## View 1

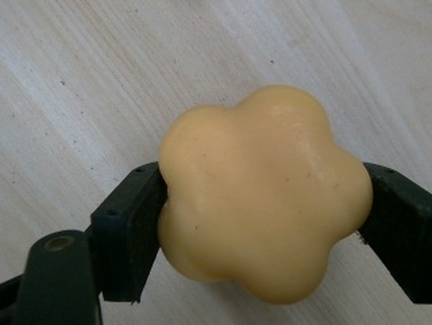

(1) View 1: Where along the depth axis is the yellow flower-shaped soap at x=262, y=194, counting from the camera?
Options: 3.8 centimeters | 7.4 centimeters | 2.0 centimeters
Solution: 7.4 centimeters
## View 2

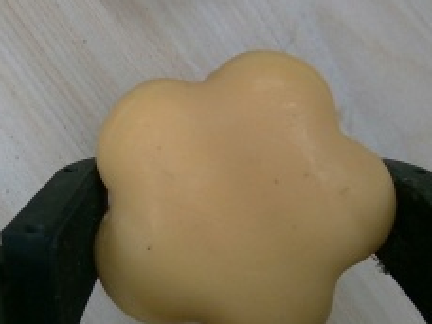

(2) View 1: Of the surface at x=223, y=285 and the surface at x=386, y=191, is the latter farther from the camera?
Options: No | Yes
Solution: No
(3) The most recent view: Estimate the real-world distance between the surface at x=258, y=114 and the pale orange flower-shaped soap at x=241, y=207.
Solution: 1.7 centimeters
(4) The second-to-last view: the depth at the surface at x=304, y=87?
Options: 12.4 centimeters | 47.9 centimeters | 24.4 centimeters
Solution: 12.4 centimeters
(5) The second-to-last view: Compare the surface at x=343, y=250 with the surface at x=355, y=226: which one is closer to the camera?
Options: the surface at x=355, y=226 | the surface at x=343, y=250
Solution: the surface at x=355, y=226
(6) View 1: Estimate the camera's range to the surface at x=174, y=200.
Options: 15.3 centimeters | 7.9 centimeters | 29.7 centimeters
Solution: 7.9 centimeters
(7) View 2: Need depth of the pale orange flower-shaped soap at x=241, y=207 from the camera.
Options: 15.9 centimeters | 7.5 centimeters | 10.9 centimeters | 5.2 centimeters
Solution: 7.5 centimeters
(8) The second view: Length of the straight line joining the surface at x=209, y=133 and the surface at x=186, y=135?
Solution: 0.4 centimeters
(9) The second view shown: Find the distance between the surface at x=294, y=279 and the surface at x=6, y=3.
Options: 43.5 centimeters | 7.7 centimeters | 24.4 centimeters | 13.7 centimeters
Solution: 13.7 centimeters
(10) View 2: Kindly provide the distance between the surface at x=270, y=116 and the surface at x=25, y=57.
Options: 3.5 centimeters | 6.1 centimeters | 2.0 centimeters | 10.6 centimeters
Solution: 10.6 centimeters
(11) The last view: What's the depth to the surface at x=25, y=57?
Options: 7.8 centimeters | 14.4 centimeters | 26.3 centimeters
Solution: 14.4 centimeters
